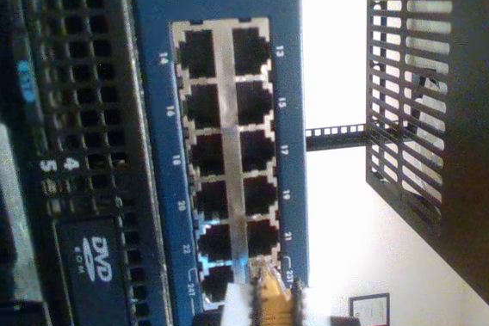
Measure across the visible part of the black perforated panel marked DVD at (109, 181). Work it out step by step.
Real size ≈ 2.7 cm
Endpoints: (43, 190), (149, 176)
Size in pixels = √((149 − 43)² + (190 − 176)²) = 107 px
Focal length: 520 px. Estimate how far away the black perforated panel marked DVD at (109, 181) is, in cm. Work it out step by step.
Depth = focal length × real size / size in pixels = 520 × 2.7 / 107 = 13.1 cm
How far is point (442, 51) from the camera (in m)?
0.399
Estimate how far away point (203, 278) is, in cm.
16.4
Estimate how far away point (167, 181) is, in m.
0.150
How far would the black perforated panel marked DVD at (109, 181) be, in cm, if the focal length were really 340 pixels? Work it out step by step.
Depth = focal length × real size / size in pixels = 340 × 2.7 / 107 = 8.6 cm
